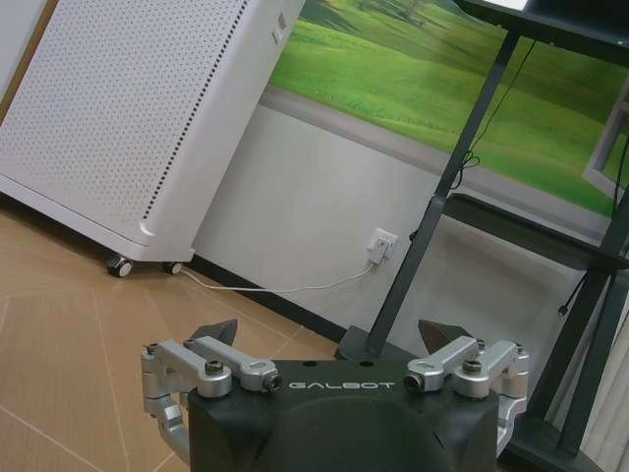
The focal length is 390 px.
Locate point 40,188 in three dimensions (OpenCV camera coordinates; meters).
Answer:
(-0.722, -0.138, 1.028)

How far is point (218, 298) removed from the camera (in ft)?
4.054

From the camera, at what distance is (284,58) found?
1.460m

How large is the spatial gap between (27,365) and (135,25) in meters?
0.908

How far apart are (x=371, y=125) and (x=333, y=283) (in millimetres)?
590

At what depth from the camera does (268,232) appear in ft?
4.695

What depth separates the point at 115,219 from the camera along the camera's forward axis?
0.987m

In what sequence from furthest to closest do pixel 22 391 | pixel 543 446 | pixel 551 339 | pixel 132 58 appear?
1. pixel 551 339
2. pixel 132 58
3. pixel 543 446
4. pixel 22 391

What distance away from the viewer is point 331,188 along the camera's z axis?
1405 millimetres

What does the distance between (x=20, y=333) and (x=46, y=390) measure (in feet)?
0.467

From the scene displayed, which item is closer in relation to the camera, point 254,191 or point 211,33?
point 211,33

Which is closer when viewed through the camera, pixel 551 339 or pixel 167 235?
pixel 167 235

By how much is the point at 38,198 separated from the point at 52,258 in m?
0.227

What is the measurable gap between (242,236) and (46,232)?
0.613m

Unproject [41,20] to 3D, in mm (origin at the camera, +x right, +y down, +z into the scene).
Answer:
(-745, -612, 1065)

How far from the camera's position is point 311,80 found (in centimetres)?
143.9

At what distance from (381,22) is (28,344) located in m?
1.454

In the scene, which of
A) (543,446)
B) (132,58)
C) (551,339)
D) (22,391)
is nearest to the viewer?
(22,391)

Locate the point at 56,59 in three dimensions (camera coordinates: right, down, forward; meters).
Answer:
(-0.693, -0.495, 1.047)

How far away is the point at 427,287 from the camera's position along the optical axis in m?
1.336

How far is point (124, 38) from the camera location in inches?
40.08

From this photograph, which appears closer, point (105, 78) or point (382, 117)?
point (105, 78)

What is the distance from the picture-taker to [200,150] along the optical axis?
3.398 feet
